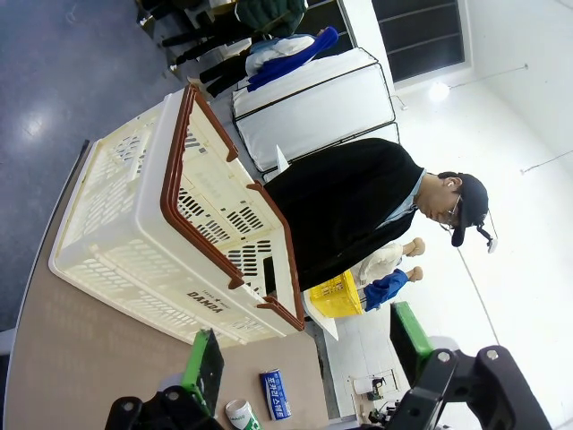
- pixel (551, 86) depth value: 2.67 metres
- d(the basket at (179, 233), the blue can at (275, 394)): 0.59 metres
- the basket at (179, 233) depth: 0.30 metres
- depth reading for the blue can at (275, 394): 0.73 metres
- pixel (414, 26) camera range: 3.80 metres
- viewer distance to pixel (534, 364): 2.53 metres
